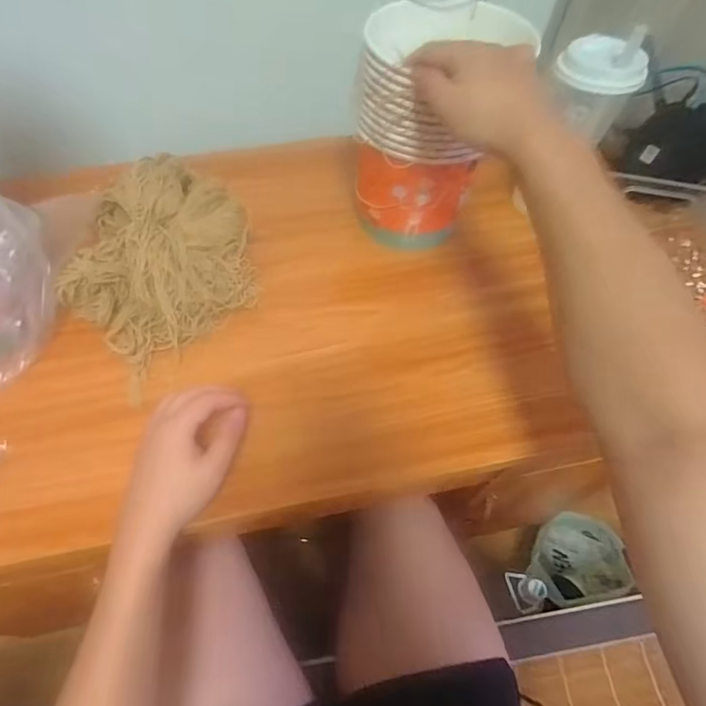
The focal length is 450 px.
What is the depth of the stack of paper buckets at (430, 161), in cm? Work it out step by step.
Endpoints: (492, 3), (378, 239)
Real span ≈ 30.2 cm
Span in the image = sqrt((492 - 378)^2 + (239 - 3)^2) = 262 px
Depth = focal length * real span / span in the image = 450 * 30.2 / 262 = 51.9 cm
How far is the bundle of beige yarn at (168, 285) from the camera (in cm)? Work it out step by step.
Endpoints: (87, 321), (231, 194)
Real span ≈ 21.8 cm
Span in the image = sqrt((231 - 87)^2 + (321 - 194)^2) = 192 px
Depth = focal length * real span / span in the image = 450 * 21.8 / 192 = 51.1 cm
